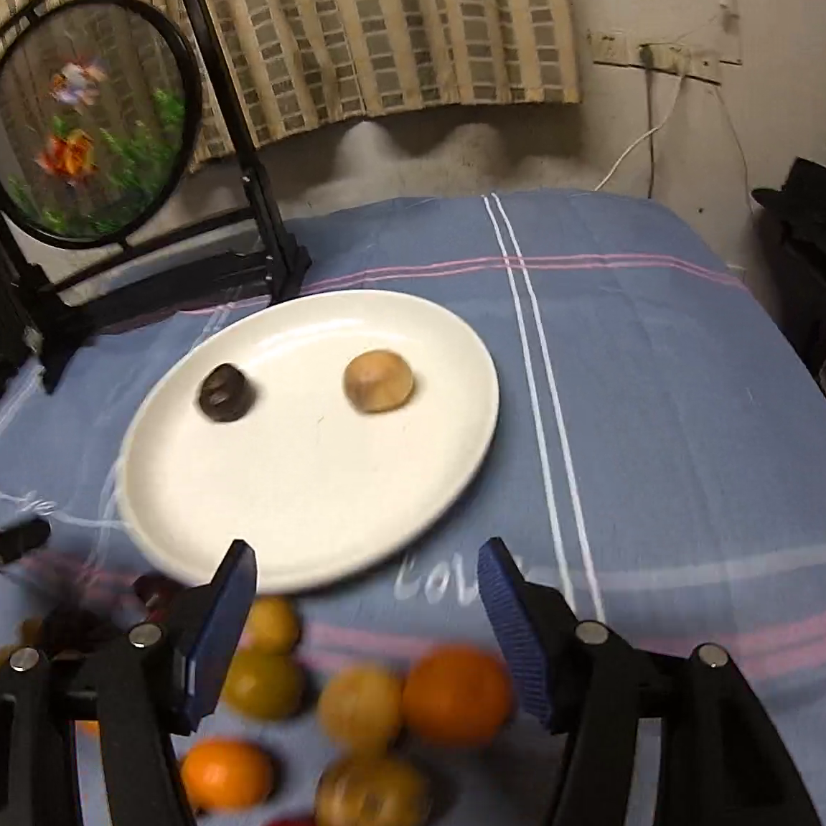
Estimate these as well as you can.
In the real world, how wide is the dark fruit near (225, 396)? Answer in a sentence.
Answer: It's about 1.6 inches across.
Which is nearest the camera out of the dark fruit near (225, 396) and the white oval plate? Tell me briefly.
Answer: Should be the white oval plate.
